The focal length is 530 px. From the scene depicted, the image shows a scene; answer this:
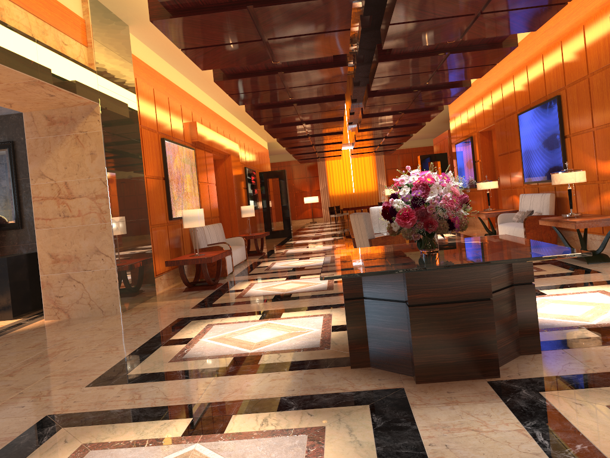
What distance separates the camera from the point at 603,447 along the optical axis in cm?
231

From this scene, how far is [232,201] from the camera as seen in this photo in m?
14.7

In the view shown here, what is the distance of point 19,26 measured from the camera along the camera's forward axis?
536cm

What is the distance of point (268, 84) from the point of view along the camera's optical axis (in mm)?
9056

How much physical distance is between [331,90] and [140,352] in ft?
22.1

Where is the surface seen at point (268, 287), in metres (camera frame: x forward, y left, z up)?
(7.83, 0.53, -1.18)

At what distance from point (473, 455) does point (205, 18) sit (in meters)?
4.93

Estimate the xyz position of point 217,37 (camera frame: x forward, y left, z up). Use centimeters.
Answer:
(634, 106, 205)

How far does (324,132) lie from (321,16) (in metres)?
10.2

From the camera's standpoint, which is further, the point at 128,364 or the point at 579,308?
the point at 579,308

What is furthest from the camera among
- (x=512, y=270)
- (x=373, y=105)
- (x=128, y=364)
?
(x=373, y=105)

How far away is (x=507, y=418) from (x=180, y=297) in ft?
19.1

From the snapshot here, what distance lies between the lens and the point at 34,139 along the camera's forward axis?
22.6 ft

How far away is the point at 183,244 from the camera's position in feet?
32.8

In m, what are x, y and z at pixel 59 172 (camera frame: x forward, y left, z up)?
(6.88, 3.20, 0.47)

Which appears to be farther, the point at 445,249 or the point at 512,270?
the point at 445,249

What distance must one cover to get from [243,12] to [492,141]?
407 inches

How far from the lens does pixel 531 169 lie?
10449 millimetres

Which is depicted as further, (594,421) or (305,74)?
(305,74)

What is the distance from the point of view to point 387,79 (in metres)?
9.57

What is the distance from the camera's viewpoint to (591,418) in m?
2.60

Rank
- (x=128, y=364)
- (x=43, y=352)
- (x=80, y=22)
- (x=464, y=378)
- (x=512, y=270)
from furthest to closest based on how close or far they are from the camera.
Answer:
(x=80, y=22)
(x=43, y=352)
(x=128, y=364)
(x=512, y=270)
(x=464, y=378)

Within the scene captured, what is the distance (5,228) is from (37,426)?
18.6 ft
